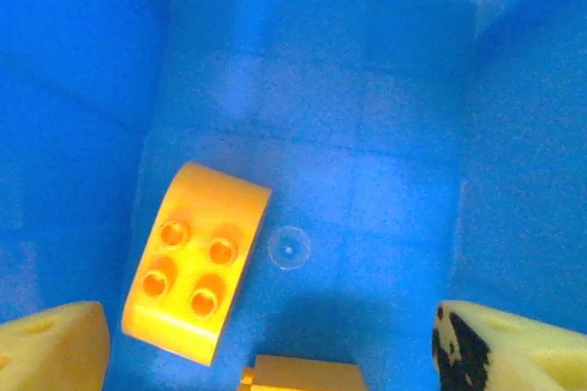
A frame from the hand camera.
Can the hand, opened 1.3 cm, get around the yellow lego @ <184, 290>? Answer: no
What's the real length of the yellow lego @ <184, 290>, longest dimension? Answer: Approximately 5.9 cm.
